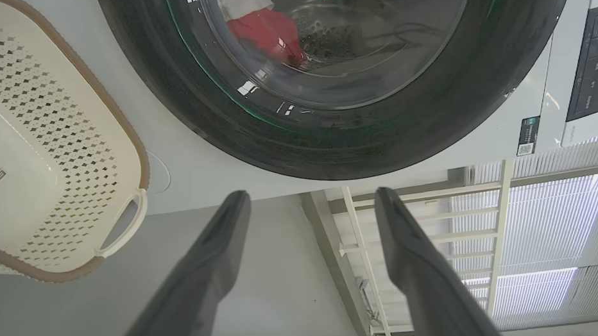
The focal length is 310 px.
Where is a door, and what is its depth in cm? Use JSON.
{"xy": [360, 143], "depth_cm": 42.8}
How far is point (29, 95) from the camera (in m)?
0.409
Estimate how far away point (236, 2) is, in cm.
40.5
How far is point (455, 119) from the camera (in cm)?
38.2
